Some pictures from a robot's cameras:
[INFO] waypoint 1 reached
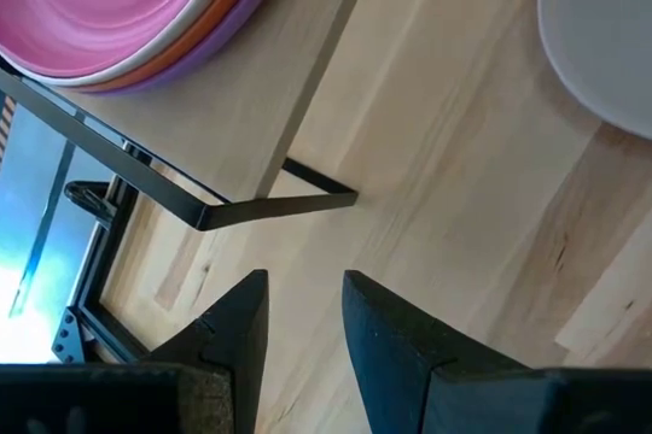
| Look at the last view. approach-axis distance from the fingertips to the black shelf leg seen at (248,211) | 61 mm. |
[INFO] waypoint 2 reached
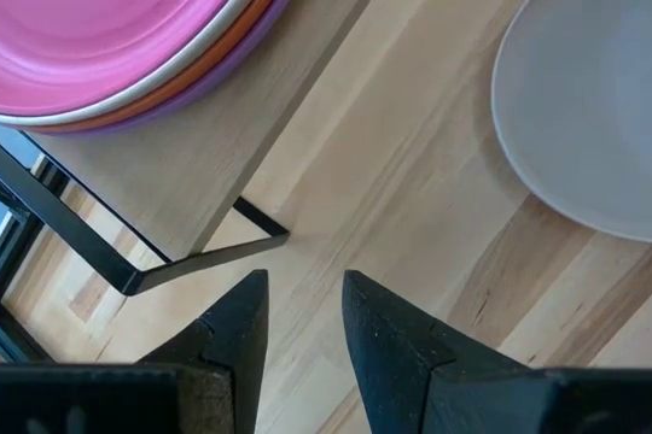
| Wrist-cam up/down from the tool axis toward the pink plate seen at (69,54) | Up. |
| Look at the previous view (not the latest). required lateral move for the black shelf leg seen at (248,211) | Left. |
